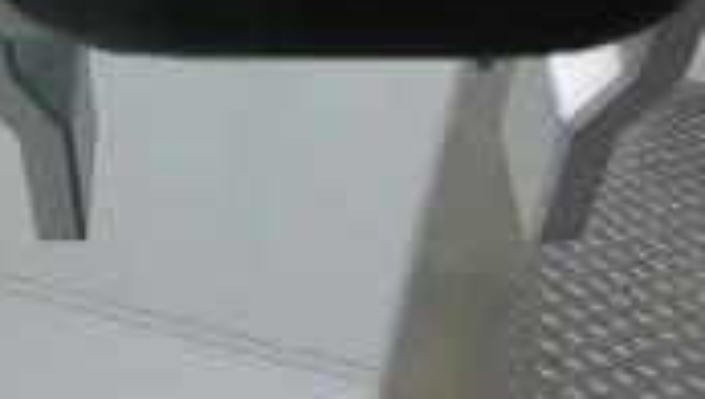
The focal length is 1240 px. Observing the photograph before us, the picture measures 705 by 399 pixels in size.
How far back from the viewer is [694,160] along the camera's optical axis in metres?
0.735

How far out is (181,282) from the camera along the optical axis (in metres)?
1.564

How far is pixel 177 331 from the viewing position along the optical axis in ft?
5.254

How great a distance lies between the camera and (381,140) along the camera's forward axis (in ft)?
4.666

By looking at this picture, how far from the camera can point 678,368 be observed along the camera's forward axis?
0.550 metres

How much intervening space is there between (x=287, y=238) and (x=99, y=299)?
281 millimetres

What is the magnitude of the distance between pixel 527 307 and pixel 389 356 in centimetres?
8.2

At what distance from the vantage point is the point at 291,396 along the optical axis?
60.69 inches

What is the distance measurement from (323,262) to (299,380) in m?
0.166

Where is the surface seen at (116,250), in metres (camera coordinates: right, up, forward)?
(-0.300, -0.066, 1.557)

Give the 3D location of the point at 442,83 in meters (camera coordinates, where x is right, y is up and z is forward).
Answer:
(0.098, 0.128, 1.376)

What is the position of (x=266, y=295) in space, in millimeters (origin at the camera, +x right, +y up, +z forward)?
(-107, -120, 1551)

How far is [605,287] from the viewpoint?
1.963 ft

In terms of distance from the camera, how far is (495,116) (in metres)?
0.745

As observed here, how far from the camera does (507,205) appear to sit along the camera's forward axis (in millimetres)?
651

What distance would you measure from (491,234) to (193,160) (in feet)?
2.921
